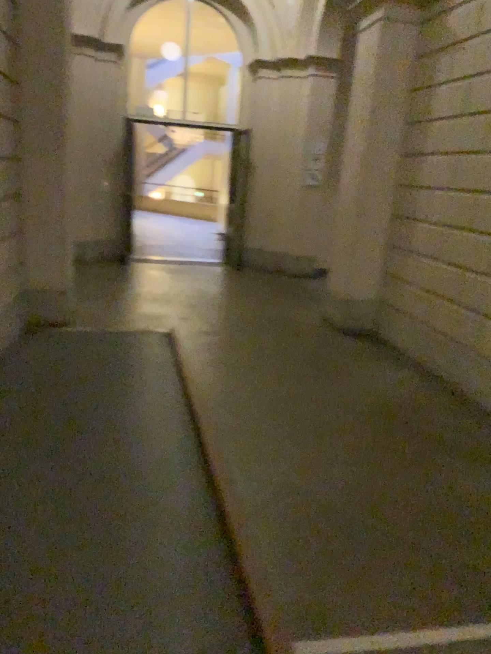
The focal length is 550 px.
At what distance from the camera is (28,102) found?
432 cm

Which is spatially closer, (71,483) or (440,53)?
(71,483)

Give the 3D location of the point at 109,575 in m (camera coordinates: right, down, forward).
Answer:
(-0.38, 0.73, 1.57)

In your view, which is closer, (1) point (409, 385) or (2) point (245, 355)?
(1) point (409, 385)

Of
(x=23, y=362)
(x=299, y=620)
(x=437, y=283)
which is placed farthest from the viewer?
(x=437, y=283)

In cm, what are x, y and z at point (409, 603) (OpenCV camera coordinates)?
(60, 104, 202)

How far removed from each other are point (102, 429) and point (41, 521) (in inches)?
32.5

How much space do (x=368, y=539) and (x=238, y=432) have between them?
1.09 m

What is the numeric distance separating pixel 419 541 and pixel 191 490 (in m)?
1.04

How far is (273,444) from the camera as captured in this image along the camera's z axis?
10.2 ft

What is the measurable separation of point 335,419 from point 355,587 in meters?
1.51

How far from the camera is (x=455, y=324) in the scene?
4.21m

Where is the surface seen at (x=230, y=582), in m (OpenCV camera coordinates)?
(-0.04, 0.75, 1.56)

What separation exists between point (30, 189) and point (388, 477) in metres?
3.53

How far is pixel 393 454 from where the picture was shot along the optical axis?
311 centimetres

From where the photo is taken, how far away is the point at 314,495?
8.69 ft

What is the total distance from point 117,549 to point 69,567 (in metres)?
0.15

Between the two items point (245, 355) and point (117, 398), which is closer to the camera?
point (117, 398)

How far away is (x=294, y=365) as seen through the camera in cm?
447

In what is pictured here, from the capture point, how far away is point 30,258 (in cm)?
465

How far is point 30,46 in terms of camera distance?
430 centimetres

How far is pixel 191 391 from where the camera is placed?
11.8ft

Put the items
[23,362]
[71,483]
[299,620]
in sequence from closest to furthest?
1. [299,620]
2. [71,483]
3. [23,362]
